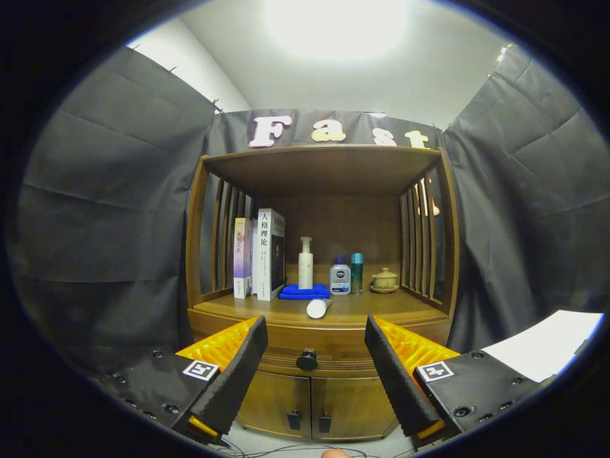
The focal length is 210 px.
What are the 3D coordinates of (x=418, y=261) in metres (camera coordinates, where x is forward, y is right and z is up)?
(0.505, 0.310, -0.100)

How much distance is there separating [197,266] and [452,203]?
55.9 cm

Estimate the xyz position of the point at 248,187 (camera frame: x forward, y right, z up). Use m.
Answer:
(0.656, -0.188, 0.157)

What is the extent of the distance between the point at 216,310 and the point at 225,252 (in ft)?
0.65

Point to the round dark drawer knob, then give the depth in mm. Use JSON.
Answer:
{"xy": [307, 361], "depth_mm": 293}

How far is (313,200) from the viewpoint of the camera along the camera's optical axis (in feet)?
2.43

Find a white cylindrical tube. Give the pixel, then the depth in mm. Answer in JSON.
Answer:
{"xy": [318, 308], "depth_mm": 359}

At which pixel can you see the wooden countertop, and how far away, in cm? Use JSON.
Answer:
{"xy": [382, 308], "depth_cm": 41.9}

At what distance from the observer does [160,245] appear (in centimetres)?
83.8

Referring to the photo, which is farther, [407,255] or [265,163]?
[407,255]

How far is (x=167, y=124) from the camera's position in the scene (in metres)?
0.92

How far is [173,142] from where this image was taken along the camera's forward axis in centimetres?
98.5

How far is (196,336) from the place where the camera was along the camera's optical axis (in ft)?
1.20

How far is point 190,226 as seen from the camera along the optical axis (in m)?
0.42

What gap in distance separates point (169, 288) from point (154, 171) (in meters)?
0.70

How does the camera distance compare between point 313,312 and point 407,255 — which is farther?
point 407,255

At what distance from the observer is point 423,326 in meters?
0.30

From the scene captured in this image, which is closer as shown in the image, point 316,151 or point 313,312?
point 313,312

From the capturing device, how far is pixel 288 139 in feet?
4.66

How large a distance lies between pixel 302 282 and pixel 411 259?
1.100ft
